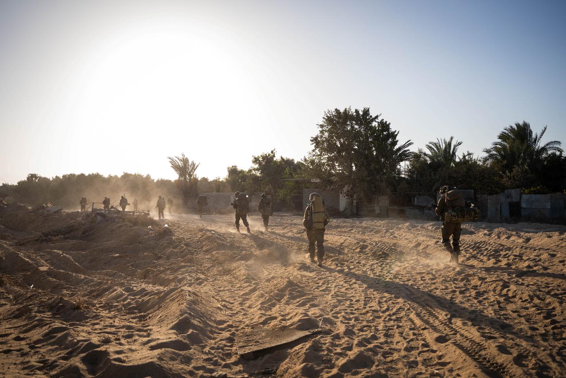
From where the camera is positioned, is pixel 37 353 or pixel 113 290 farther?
pixel 113 290

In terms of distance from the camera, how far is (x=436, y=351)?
3631 mm

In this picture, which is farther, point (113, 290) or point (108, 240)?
point (108, 240)

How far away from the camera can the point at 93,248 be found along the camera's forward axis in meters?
11.5

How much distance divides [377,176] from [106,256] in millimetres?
16511

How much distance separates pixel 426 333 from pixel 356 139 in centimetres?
1888

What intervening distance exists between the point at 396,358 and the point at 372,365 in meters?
0.31

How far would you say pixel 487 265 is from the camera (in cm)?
721

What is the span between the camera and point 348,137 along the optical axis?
72.3 feet

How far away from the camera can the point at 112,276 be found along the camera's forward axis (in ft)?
26.0

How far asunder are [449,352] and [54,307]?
5.48 metres

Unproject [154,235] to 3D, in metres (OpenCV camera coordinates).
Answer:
(-5.15, 1.86, 13.27)

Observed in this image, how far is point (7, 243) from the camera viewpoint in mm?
13125

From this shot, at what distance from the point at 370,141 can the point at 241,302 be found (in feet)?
60.0

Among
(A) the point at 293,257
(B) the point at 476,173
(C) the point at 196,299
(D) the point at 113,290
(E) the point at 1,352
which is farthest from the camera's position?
(B) the point at 476,173

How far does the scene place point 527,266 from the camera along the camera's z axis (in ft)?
22.3

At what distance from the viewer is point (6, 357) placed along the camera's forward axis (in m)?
3.39

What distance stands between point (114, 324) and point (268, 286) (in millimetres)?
2774

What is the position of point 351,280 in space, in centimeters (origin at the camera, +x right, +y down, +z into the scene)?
(138, 185, 673)

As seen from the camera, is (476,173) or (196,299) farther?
(476,173)

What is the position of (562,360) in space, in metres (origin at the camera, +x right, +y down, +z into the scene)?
(2.73, 1.67, 3.25)

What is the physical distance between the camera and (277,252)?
9.77 m

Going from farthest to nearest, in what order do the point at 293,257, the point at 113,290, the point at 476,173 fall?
the point at 476,173 → the point at 293,257 → the point at 113,290
